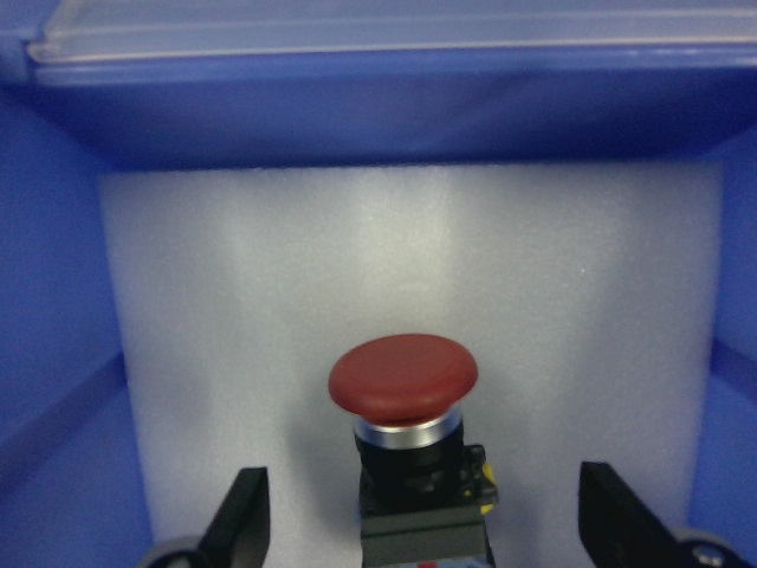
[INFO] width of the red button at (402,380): 39 millimetres
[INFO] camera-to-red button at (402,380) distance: 138 millimetres
